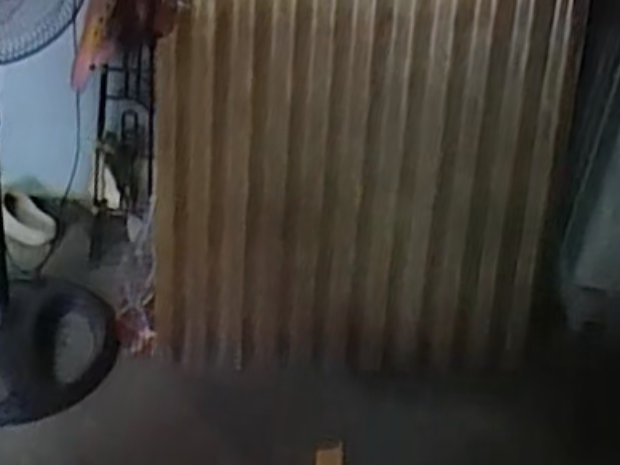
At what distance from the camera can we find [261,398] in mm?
1921

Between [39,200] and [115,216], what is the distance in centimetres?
25.2

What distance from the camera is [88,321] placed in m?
2.02

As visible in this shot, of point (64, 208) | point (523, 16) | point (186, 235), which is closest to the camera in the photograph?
point (523, 16)

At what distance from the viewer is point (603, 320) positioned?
2155mm

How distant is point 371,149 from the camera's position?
1.89m

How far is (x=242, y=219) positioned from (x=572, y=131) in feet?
2.38

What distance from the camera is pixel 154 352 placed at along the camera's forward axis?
78.00 inches

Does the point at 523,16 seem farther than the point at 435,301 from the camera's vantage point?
No

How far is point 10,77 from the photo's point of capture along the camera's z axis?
2.22 metres

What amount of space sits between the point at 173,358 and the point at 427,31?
0.84 meters

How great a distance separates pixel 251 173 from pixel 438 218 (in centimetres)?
40.1

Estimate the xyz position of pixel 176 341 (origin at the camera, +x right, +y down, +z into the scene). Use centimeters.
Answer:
(-28.6, 23.4, 198.7)

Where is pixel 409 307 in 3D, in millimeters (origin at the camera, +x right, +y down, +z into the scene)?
(203, 156, 1989)

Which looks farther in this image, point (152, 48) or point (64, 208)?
point (64, 208)

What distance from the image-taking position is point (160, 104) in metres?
2.04

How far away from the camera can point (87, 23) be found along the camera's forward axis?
6.669 feet

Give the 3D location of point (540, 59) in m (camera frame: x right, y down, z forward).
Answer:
(0.470, -0.357, 2.003)

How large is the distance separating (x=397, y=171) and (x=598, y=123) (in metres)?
0.44

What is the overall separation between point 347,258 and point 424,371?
0.935 ft

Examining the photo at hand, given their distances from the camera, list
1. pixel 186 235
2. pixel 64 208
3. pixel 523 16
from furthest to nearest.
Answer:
pixel 64 208, pixel 186 235, pixel 523 16

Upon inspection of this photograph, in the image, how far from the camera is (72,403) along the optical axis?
6.233 feet
